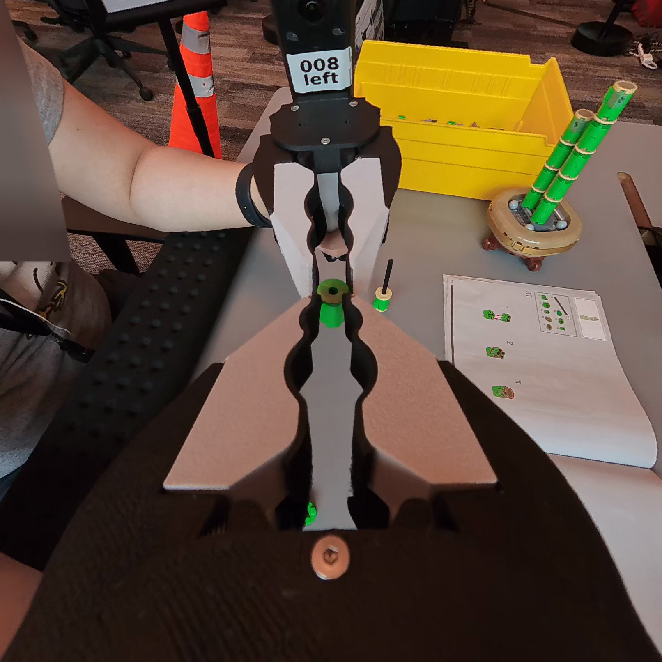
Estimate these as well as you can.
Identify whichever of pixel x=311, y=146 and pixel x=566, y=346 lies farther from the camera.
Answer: pixel x=566, y=346
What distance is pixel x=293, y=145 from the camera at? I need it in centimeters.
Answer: 20.8 cm
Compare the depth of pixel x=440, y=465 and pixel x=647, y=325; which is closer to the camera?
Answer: pixel x=440, y=465
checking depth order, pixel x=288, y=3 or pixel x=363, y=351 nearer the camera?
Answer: pixel x=363, y=351
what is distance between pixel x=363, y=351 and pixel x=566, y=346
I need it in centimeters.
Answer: 34.4 cm
